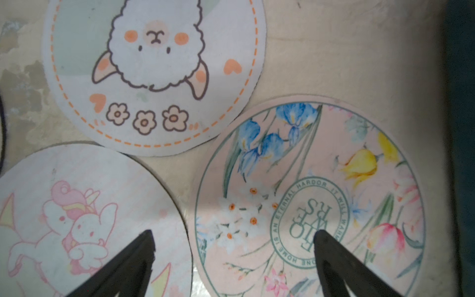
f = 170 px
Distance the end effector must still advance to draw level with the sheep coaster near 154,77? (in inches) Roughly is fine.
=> 3 inches
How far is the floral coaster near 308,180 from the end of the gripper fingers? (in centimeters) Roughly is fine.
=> 7 centimeters
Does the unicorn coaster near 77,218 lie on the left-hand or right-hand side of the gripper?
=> Left
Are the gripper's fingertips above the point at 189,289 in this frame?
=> Yep
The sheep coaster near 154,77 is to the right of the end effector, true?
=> Nope
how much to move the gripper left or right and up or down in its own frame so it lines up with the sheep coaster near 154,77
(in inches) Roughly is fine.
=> Left by 3 inches and up by 3 inches
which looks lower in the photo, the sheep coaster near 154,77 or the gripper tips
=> The gripper tips
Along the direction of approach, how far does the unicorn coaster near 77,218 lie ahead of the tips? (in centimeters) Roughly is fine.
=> 3 centimeters
